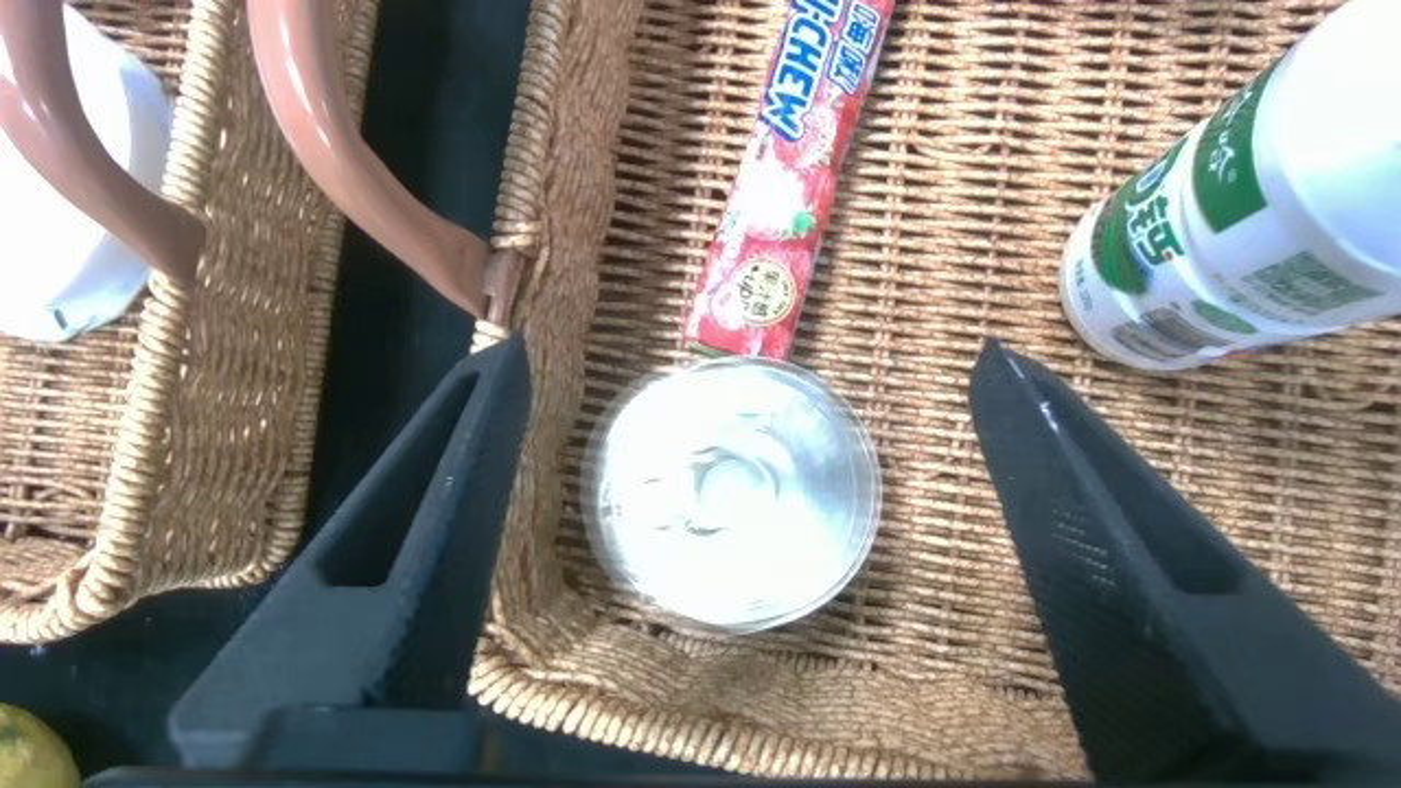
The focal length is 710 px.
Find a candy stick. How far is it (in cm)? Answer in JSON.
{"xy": [793, 176], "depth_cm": 20.2}
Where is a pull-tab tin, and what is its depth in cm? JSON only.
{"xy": [734, 493], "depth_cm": 17.7}
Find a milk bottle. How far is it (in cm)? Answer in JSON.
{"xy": [1237, 219], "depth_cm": 12.6}
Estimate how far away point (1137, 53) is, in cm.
21.1
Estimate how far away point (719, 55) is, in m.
0.223
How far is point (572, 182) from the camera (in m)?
0.184
